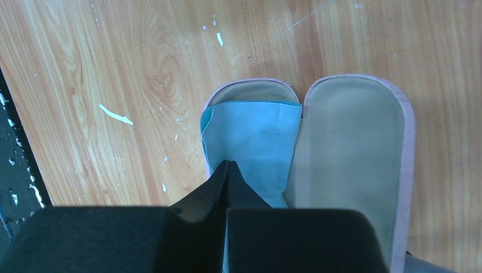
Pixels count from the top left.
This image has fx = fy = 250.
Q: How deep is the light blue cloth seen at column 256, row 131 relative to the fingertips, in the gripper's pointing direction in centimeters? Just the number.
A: 1.5
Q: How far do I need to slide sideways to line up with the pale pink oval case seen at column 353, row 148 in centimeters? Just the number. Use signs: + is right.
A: 7.5
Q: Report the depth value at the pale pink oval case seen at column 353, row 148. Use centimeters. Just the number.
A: 14.7
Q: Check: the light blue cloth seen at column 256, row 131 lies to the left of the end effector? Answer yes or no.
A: No
